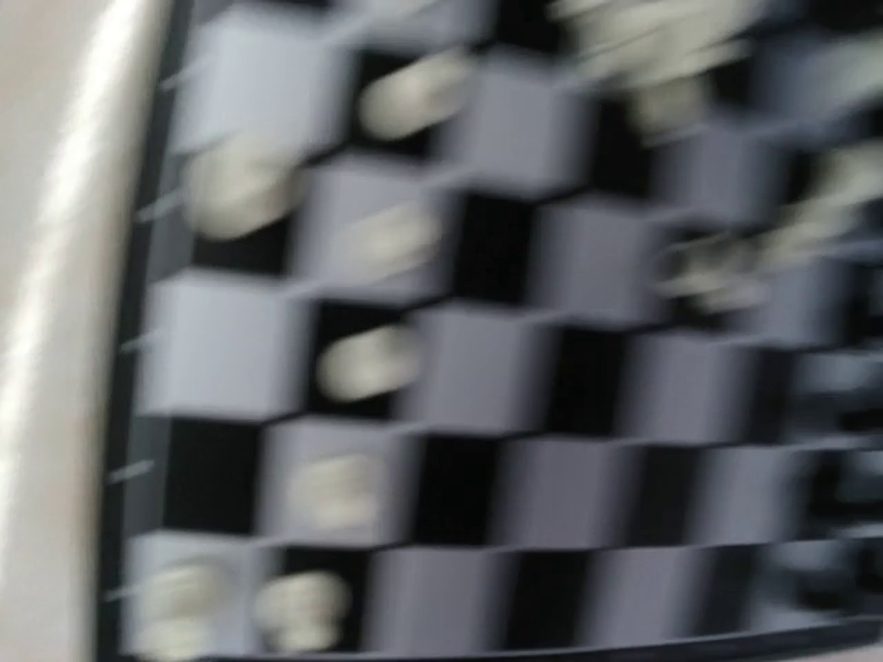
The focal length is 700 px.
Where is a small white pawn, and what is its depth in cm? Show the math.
Position in the image: (243, 185)
Opposite edges: (188, 209), (294, 161)
Span in the image = sqrt((294 - 188)**2 + (209 - 161)**2) = 116 px
Physical span ~ 2.8 cm
Distance from the camera = focal length * physical span / span in the image = 700 * 2.8 / 116 = 16.9 cm
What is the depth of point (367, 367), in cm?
17.5
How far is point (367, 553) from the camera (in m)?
0.18
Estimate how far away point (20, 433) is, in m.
0.17
